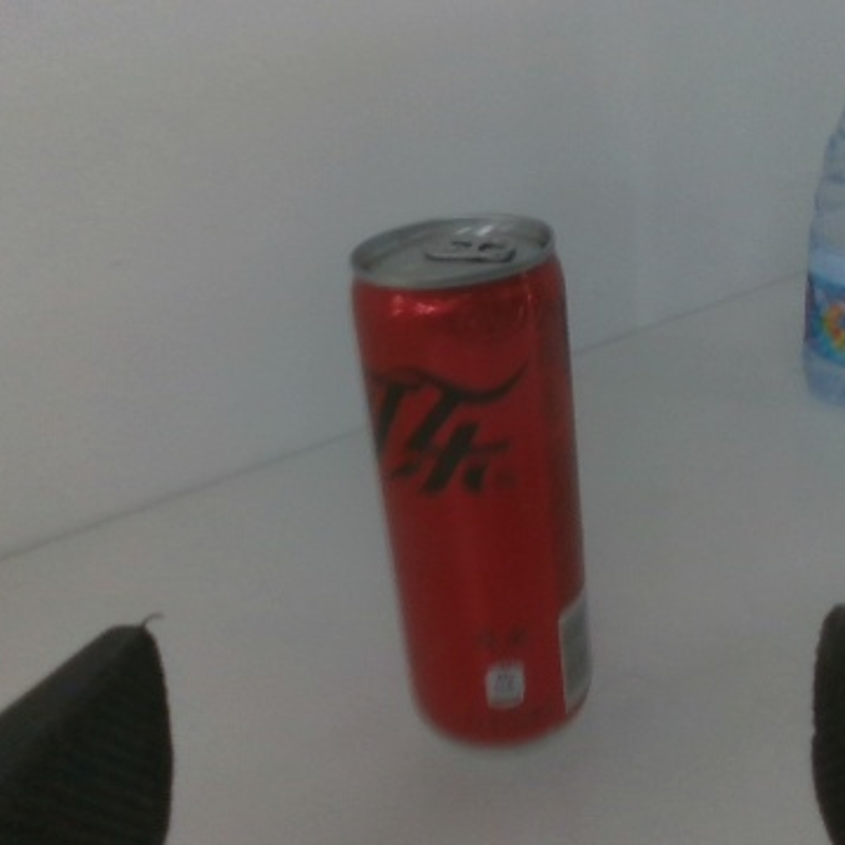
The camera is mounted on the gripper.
[request] Measured only along the gripper's pointing direction, how far away from the fingertips is the red can at (461,306)?
[A] 0.049 meters
[B] 0.130 meters
[C] 0.080 meters
[D] 0.212 meters
[reply] [B] 0.130 meters
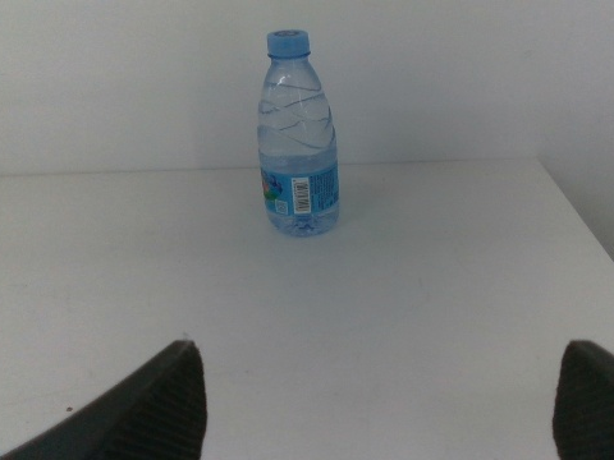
[request] Measured only along the gripper's pointing direction, how far away from the fingertips is the bottle at (294,129)?
[A] 1.371 meters
[B] 2.677 meters
[C] 0.702 meters
[D] 0.360 meters
[reply] [D] 0.360 meters
